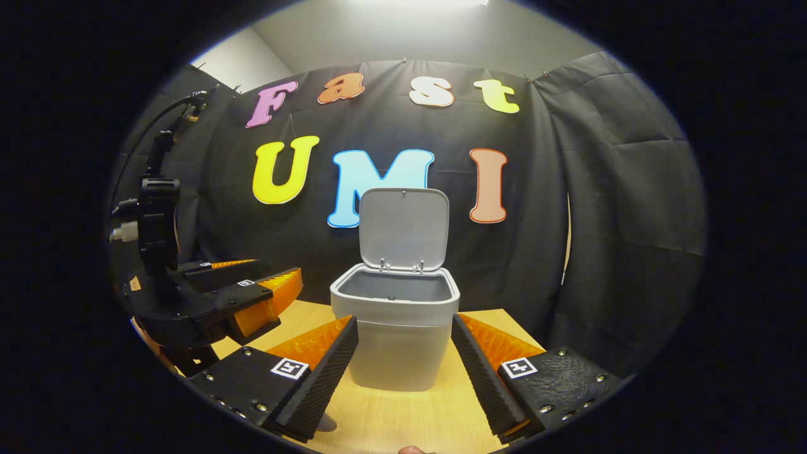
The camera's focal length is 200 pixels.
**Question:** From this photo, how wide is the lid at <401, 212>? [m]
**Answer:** Roughly 0.187 m.

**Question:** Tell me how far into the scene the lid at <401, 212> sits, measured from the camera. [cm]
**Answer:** Roughly 40.8 cm.

